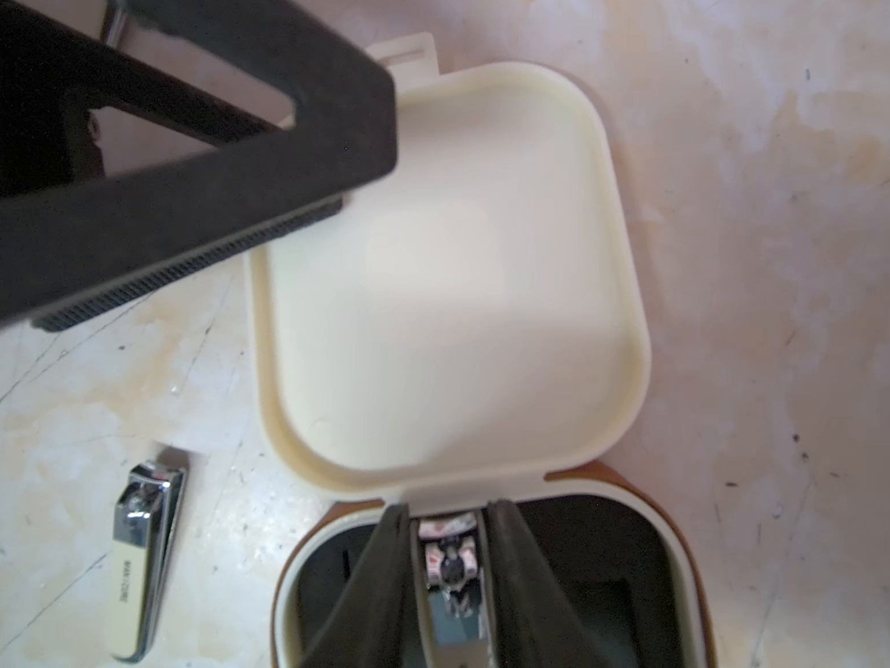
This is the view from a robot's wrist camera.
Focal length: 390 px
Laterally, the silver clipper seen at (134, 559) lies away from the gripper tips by 9.2 centimetres left.
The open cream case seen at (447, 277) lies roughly 6.7 centimetres from the fingertips.
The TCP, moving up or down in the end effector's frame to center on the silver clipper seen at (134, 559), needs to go 2.2 centimetres down.
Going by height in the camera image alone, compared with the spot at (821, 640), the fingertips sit higher.
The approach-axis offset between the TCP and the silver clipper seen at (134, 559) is 0.9 centimetres.
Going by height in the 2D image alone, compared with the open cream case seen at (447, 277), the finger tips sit lower.
